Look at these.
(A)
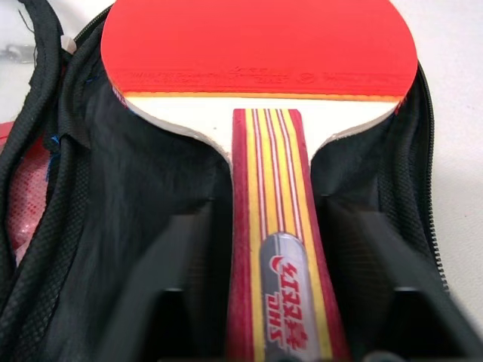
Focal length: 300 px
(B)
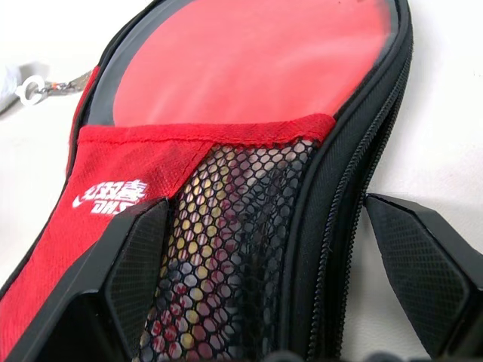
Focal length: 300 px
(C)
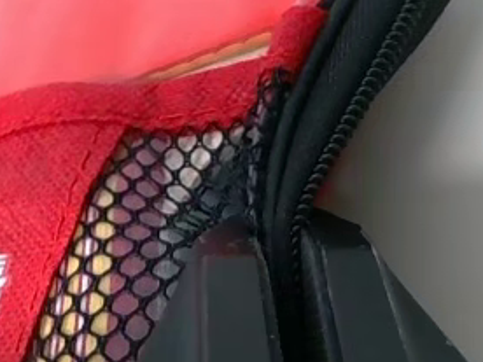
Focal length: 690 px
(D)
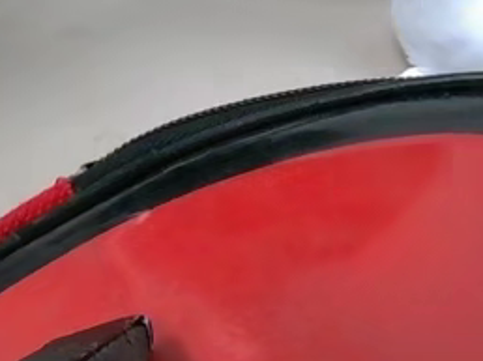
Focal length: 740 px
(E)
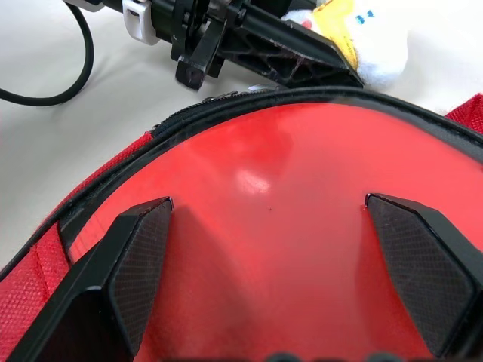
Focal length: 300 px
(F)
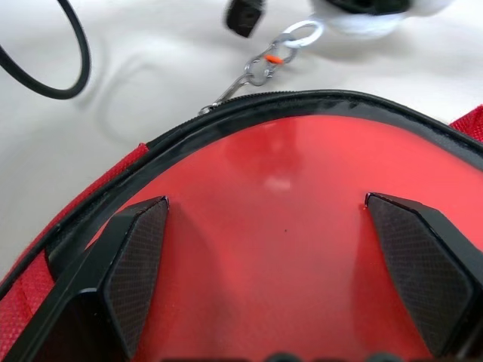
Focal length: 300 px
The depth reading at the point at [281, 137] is 12 cm.
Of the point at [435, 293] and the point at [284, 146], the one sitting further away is the point at [284, 146].
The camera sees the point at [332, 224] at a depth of 10 cm.
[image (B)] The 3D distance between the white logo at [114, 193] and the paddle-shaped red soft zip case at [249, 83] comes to 7 cm.
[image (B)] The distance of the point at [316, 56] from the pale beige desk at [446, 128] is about 6 cm.
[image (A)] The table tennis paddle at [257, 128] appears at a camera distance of 10 cm.
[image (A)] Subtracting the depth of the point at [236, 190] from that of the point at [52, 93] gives 4 cm.
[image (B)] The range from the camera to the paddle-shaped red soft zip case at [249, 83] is 13 cm.
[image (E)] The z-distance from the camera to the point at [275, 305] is 9 cm.
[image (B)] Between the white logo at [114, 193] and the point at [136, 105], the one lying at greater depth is the point at [136, 105].
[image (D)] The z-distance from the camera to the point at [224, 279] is 11 cm.
